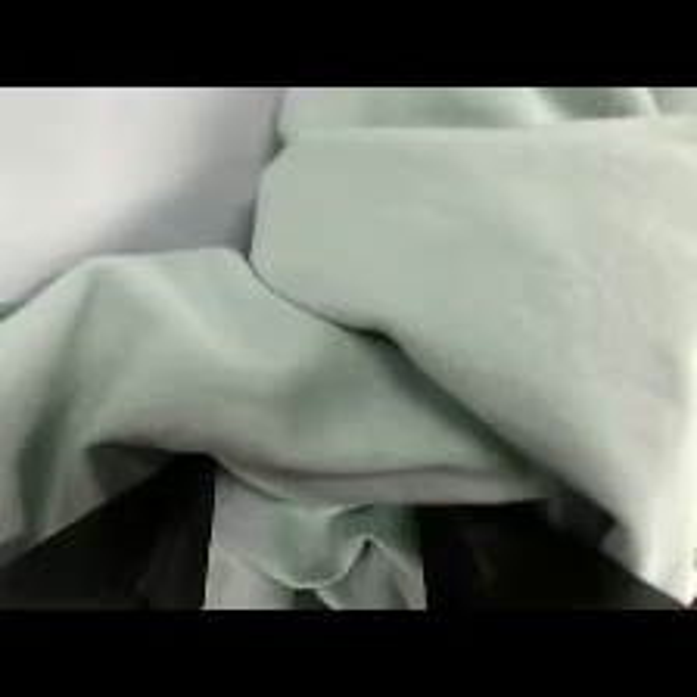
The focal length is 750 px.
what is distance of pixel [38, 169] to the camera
Estimated at 0.12 m.

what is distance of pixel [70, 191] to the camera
Estimated at 0.12 m.

